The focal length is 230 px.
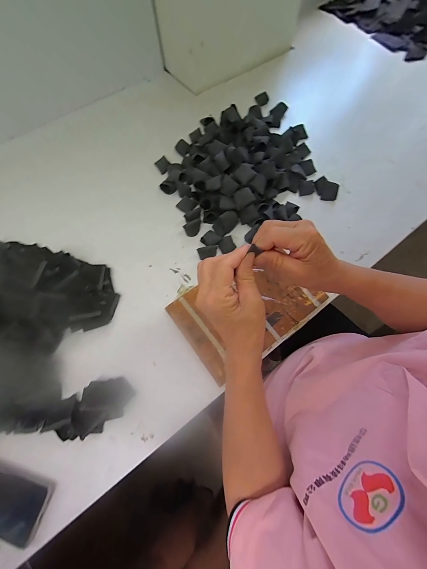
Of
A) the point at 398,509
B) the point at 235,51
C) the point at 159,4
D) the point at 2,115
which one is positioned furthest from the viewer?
the point at 235,51

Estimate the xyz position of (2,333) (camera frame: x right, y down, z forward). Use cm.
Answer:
(-35.7, 8.4, 39.4)

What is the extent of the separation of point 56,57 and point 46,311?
2.447 ft

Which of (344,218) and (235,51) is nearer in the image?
(344,218)

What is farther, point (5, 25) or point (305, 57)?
point (305, 57)

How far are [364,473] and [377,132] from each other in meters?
1.47

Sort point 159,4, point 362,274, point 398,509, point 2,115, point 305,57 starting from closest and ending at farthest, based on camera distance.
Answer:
1. point 398,509
2. point 362,274
3. point 159,4
4. point 2,115
5. point 305,57

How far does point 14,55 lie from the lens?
0.62 metres

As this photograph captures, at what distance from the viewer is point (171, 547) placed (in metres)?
0.63

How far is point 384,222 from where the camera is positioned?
0.54 meters

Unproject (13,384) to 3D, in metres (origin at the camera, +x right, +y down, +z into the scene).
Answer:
(-0.330, 0.165, 0.383)

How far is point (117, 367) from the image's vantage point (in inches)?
16.47

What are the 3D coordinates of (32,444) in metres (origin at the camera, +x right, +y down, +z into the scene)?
(-0.289, 0.256, 0.371)

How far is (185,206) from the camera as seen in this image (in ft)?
1.78

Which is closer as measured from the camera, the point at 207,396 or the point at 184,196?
the point at 207,396

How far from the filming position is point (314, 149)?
1.30 meters

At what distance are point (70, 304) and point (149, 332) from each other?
15.2 centimetres

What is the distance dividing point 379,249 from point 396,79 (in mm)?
811

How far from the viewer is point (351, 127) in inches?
44.35

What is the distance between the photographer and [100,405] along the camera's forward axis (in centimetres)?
39.4

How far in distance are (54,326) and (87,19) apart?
786 mm

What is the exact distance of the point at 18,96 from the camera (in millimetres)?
688

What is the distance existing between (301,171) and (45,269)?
58.5 centimetres
